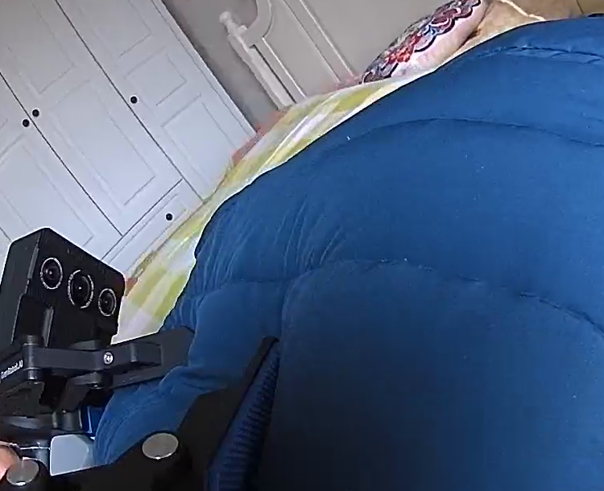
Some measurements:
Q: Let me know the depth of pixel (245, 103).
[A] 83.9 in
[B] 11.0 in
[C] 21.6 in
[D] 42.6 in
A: A
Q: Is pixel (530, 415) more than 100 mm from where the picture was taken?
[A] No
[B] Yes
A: A
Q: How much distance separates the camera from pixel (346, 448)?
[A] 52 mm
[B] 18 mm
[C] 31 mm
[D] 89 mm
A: D
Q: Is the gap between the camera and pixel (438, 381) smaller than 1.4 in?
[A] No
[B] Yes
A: A
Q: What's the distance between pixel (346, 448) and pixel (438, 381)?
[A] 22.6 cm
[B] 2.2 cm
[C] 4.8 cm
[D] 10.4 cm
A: B
